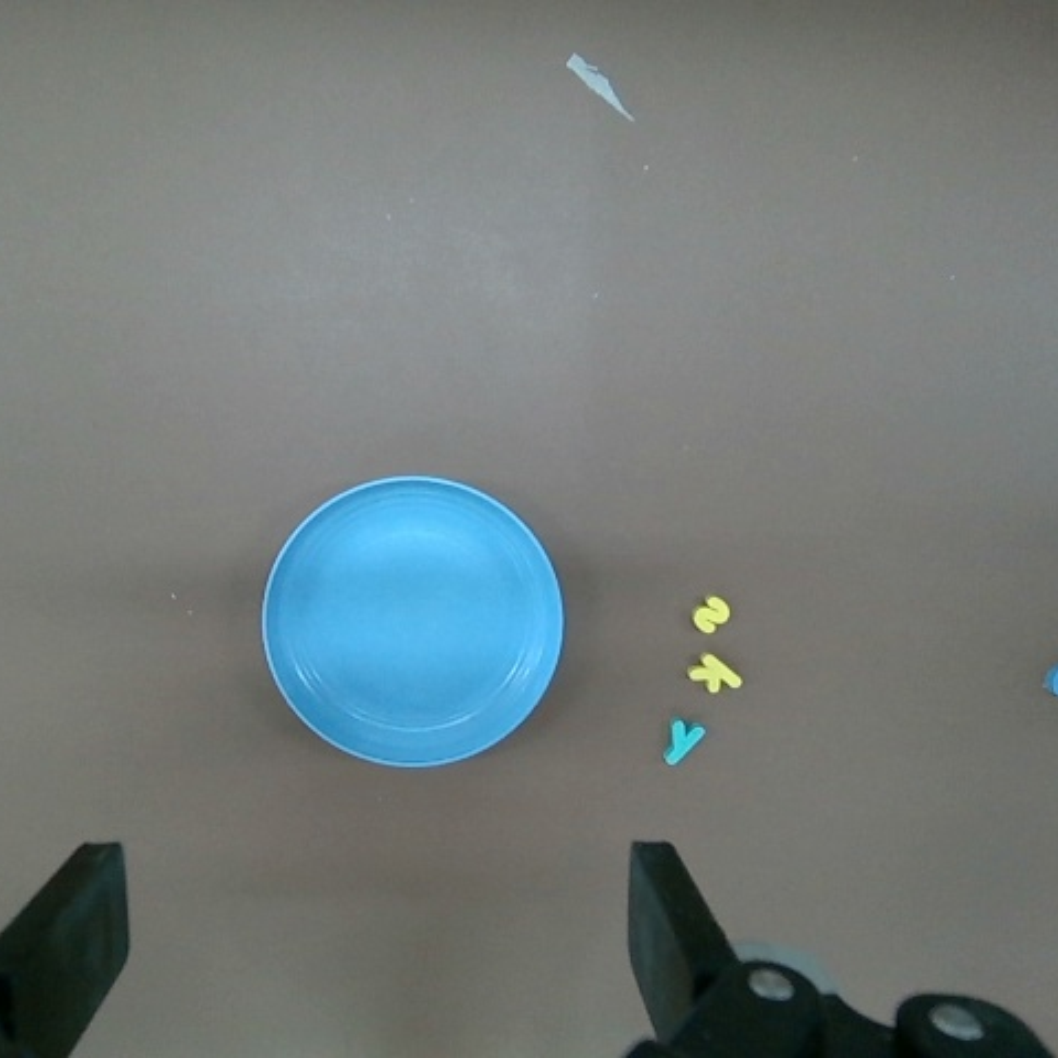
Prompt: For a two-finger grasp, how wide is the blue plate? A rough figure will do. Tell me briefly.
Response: The blue plate has a width of 20 cm.

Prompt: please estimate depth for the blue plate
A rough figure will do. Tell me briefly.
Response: The blue plate is at a depth of 58 cm.

